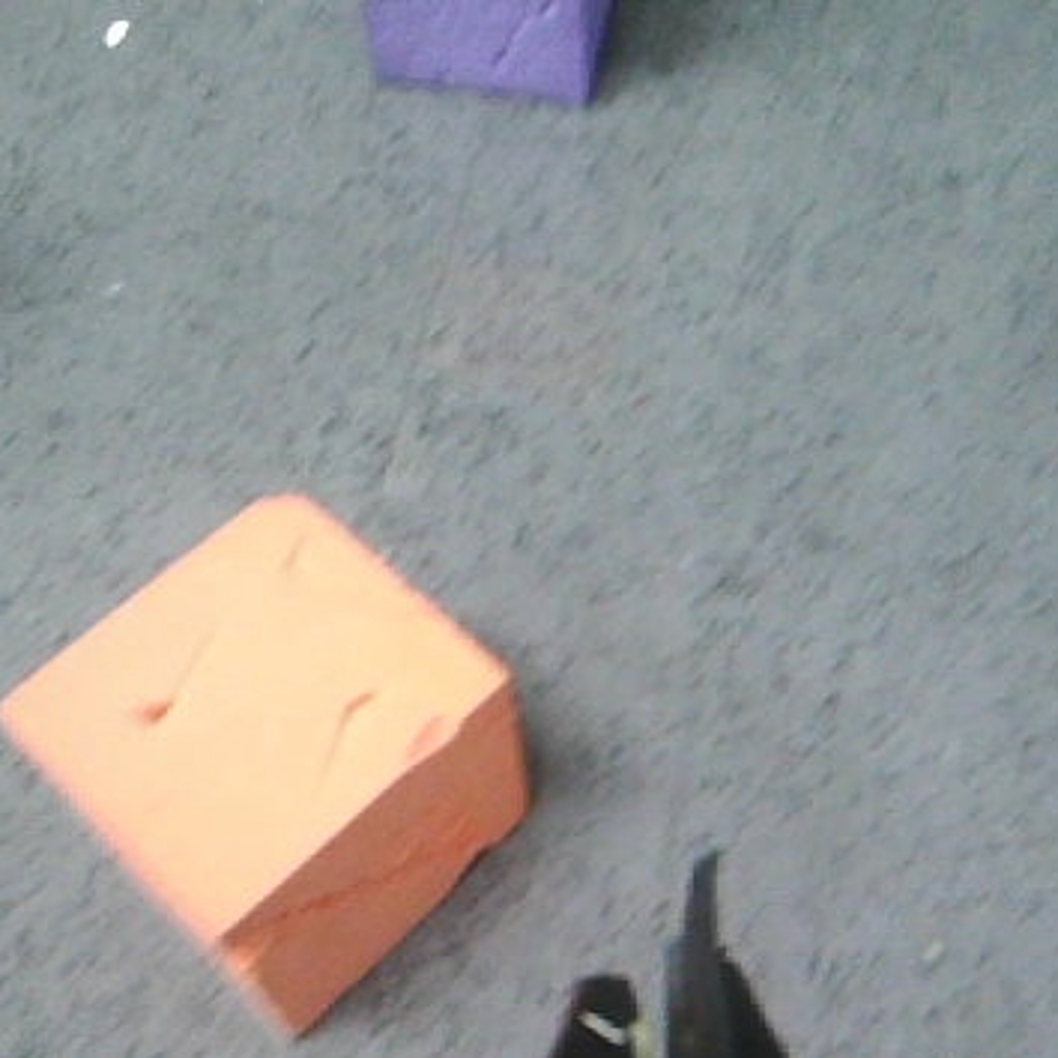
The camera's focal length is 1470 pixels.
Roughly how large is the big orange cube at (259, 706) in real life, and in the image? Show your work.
Physical size ≈ 8.0 cm
Opposite edges: (144, 586), (442, 897)
Apparent size = sqrt((442 - 144)^2 + (897 - 586)^2) = 431 px
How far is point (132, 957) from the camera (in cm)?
28.7
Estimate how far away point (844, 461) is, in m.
0.344
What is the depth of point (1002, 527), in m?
0.335
